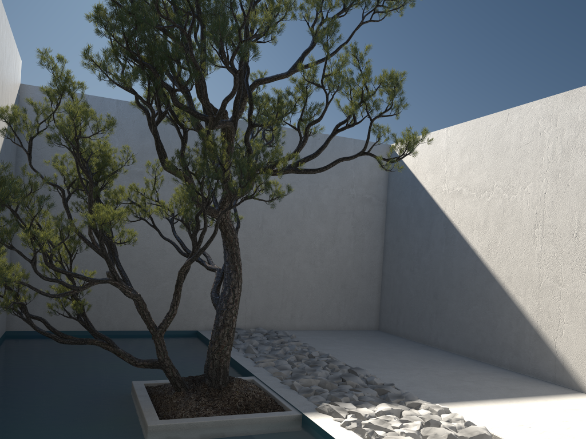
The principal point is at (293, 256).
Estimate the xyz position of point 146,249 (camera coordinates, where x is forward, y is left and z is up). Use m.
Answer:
(6.18, 1.79, 0.08)

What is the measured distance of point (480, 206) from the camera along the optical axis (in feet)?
18.8

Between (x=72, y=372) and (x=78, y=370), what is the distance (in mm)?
106

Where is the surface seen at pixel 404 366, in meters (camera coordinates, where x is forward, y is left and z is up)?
(5.10, -1.13, -1.11)

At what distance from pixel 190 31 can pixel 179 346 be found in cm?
389

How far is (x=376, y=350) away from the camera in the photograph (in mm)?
5877

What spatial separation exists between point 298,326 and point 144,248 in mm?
2316

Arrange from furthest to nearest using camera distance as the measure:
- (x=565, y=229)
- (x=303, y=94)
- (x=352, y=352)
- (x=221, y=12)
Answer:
(x=352, y=352) → (x=565, y=229) → (x=303, y=94) → (x=221, y=12)

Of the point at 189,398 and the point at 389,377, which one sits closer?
the point at 189,398

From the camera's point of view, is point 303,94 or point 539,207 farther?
point 539,207

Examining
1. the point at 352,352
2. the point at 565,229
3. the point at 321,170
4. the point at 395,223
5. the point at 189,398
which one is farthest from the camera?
the point at 395,223

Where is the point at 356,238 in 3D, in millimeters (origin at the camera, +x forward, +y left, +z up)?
(7310, -913, 254)

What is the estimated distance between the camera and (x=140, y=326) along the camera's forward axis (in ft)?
20.3

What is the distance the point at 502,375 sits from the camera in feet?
16.3

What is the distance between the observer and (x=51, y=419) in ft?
10.2

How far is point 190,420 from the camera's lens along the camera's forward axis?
10.3 feet

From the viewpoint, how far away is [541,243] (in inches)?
195

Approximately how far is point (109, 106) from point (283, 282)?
309 cm

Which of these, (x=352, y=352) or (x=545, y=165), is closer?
(x=545, y=165)

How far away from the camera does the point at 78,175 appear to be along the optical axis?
3164 millimetres

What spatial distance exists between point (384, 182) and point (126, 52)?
5.29m

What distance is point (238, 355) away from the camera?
512 centimetres

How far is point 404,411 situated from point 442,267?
122 inches
